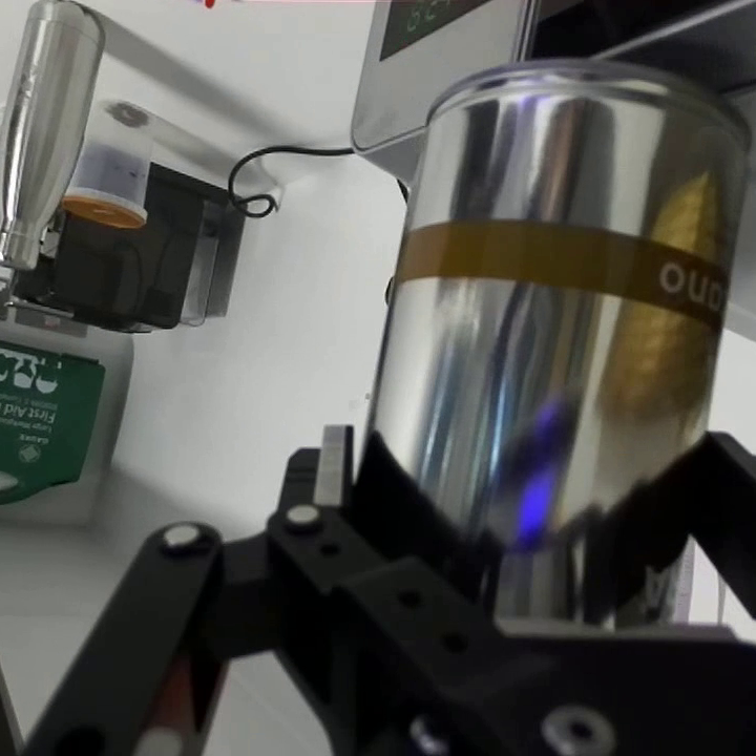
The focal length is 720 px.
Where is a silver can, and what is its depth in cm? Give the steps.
Location: (568, 253)
Edges: (390, 312), (714, 367)
Apparent size = √((714 - 390)² + (367 - 312)²) = 329 px
Real size ≈ 6.5 cm
Depth = focal length · real size / apparent size = 720 · 6.5 / 329 = 14.2 cm
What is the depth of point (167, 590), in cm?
10.4
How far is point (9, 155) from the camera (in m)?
0.677
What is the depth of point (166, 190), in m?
1.123
